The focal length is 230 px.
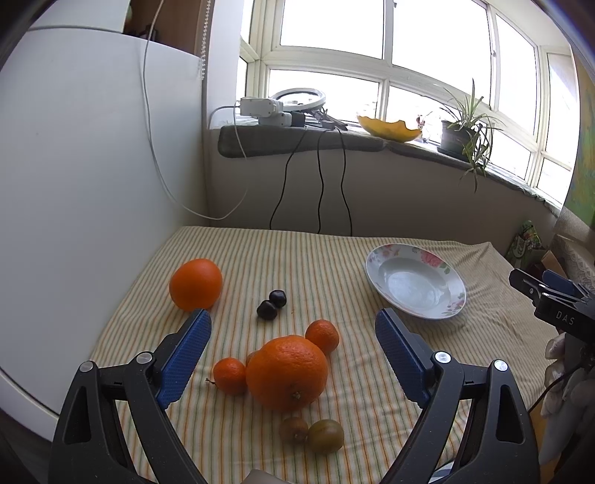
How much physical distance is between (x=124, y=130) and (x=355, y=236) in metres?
0.629

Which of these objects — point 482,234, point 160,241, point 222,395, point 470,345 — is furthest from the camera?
point 482,234

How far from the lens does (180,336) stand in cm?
8.2

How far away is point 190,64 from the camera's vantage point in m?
0.351

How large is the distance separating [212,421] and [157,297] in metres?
0.202

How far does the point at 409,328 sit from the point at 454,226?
552 mm

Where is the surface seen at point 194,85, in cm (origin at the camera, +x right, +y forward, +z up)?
(-23.3, 40.2, 38.2)

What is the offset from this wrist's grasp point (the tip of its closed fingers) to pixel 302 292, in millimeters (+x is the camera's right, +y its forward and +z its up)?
(14, 196, -31)

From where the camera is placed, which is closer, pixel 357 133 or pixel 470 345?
pixel 470 345

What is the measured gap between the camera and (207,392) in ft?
0.611

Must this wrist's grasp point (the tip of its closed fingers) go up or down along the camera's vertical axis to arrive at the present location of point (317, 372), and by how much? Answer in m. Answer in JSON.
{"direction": "down", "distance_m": 0.070}

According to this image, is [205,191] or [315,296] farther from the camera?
[205,191]

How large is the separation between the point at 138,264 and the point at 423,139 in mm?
1405

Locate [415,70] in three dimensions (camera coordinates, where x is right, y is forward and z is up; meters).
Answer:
(0.737, 0.910, 1.056)

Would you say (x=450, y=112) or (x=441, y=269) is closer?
(x=441, y=269)

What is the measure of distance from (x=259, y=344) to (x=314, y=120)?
0.687 m

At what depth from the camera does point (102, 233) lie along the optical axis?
0.758ft

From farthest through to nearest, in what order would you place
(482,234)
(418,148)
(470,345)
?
(482,234) > (418,148) > (470,345)

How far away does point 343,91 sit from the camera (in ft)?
3.536

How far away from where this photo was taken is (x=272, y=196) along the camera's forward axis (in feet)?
1.913

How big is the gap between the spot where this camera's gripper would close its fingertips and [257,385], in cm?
9.1

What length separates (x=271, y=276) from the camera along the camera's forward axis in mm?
353

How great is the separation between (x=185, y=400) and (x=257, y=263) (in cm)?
24.3

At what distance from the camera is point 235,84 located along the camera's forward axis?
25.26 inches

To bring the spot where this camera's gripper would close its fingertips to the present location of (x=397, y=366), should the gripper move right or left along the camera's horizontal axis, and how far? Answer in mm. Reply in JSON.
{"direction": "right", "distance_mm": 44}

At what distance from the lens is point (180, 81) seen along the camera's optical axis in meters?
0.343

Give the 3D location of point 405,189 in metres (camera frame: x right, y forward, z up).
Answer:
(0.317, 0.572, 0.161)
